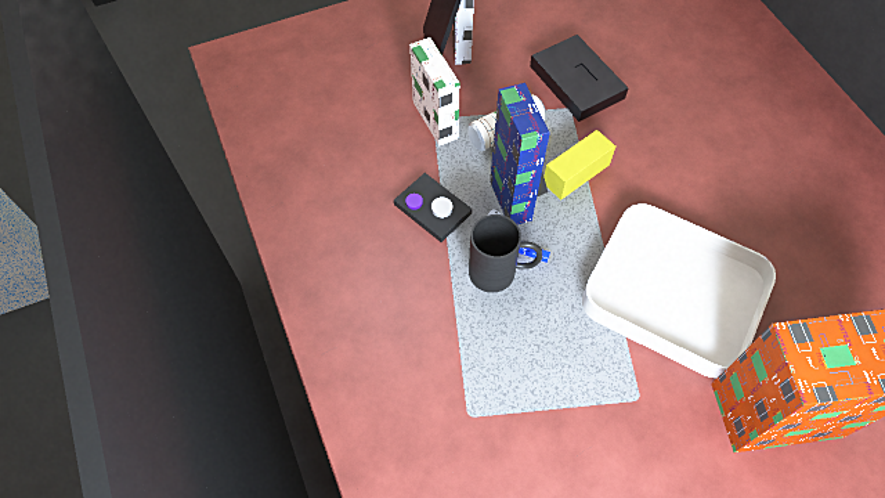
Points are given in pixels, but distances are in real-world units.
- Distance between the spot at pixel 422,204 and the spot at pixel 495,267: 20 cm
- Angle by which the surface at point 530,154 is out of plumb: 0°
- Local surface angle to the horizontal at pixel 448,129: 90°
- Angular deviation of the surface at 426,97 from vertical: 0°
